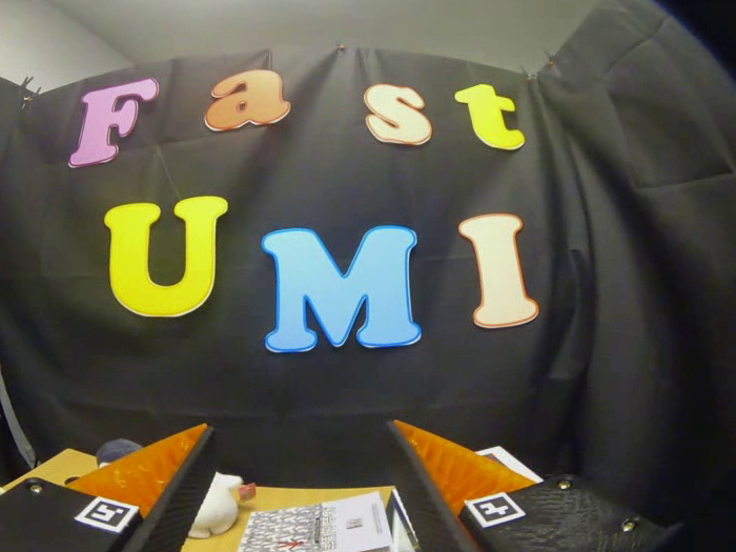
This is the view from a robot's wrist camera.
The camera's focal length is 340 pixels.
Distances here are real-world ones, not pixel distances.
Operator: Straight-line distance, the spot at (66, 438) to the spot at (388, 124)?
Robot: The distance from the spot at (66, 438) to the spot at (388, 124) is 53.1 inches.
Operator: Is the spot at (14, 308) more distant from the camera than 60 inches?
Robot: No.
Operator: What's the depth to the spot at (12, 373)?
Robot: As far as I can tell, the spot at (12, 373) is 22.6 inches from the camera.
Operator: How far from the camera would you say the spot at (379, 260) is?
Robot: The estimated depth of the spot at (379, 260) from the camera is 29.4 inches.
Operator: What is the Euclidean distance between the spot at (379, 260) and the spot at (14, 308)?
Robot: The distance separating the spot at (379, 260) and the spot at (14, 308) is roughly 41.2 inches.
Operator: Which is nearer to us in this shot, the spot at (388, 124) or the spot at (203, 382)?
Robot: Comparing the spot at (388, 124) and the spot at (203, 382), the smaller distance from the camera belongs to the spot at (203, 382).
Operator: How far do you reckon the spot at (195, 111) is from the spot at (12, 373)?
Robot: distance from the spot at (195, 111) to the spot at (12, 373) is roughly 42.0 inches
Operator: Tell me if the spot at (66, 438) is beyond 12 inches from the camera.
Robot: Yes.
